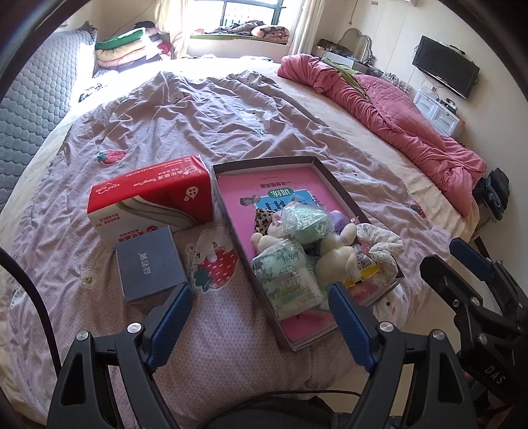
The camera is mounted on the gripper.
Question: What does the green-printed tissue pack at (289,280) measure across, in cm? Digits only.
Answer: 6.1

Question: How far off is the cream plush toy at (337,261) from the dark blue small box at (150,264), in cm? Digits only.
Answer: 20.4

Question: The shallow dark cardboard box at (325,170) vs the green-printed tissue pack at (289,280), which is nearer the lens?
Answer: green-printed tissue pack

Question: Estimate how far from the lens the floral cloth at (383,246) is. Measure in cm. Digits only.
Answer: 24.3

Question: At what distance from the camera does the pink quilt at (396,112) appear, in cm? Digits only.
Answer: 64.5

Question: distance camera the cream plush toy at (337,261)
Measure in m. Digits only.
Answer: 0.213

